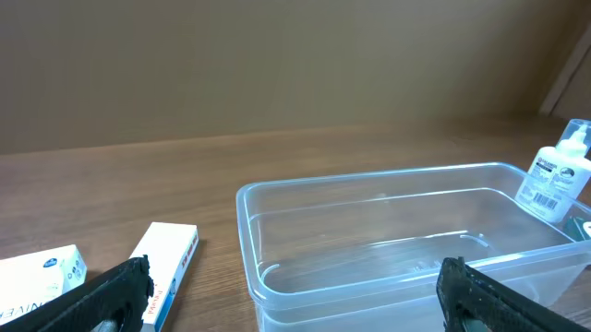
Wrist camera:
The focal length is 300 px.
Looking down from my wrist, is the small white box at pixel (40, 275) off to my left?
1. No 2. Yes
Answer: 2
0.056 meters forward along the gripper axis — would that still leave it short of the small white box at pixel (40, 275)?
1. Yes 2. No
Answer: 1
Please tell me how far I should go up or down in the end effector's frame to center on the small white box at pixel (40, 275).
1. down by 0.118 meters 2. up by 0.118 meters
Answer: 1
